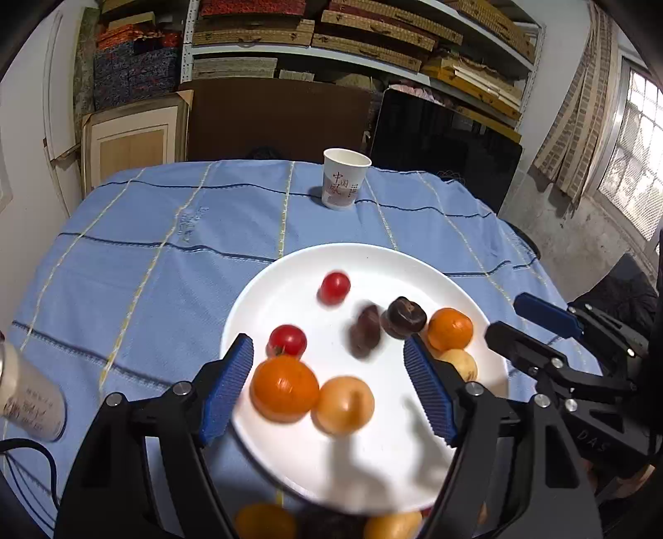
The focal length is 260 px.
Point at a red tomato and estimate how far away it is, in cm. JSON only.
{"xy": [333, 286], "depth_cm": 23.4}
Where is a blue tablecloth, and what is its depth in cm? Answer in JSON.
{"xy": [165, 282], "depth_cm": 23.3}
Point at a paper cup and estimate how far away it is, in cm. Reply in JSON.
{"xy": [344, 178], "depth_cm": 34.9}
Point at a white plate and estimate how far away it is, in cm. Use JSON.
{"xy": [257, 299], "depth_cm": 20.9}
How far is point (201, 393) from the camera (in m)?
0.072
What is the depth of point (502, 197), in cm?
134.6
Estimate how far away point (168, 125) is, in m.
0.822
